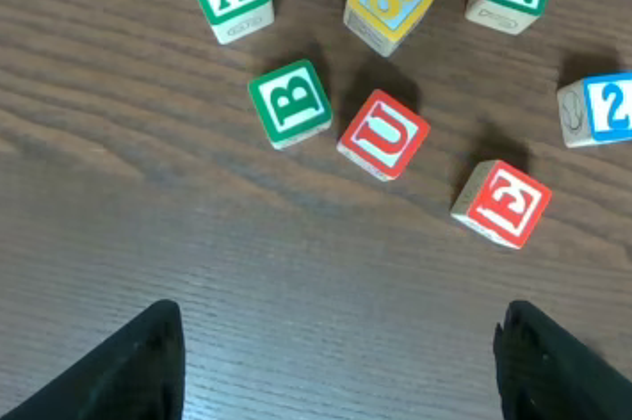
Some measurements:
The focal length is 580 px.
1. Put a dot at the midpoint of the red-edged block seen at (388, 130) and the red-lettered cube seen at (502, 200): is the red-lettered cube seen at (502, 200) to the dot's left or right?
right
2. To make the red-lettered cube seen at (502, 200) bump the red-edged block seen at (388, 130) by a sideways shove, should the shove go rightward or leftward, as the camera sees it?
leftward
